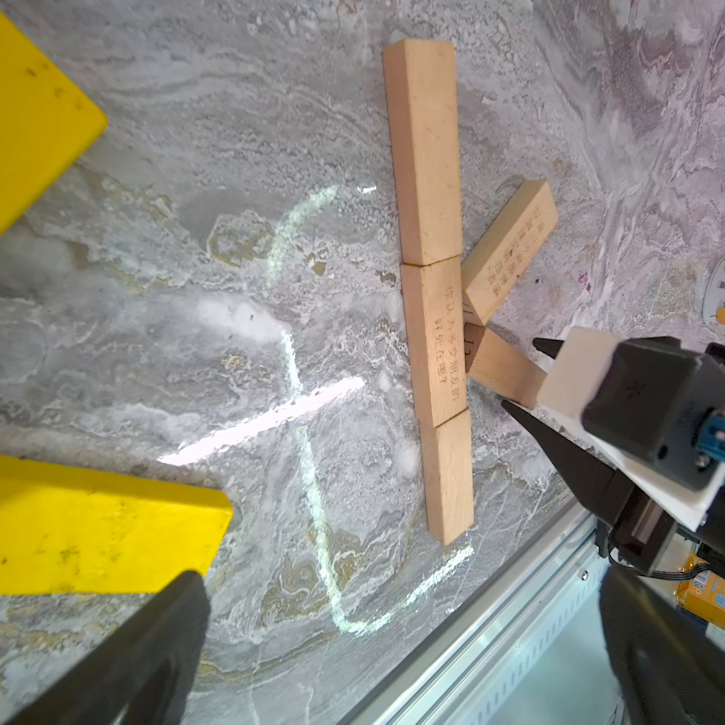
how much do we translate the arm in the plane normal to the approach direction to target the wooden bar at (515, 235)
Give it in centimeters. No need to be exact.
right 6, up 5

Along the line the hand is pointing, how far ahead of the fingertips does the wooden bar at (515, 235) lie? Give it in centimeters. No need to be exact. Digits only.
15

